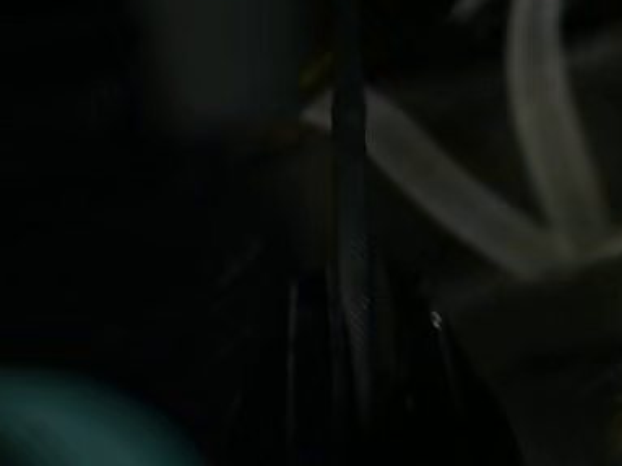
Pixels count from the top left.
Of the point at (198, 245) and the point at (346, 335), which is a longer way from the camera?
the point at (198, 245)
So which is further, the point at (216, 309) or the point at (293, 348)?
the point at (216, 309)
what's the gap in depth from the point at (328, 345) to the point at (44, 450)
13.5 cm
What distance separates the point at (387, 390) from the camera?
8.3 cm
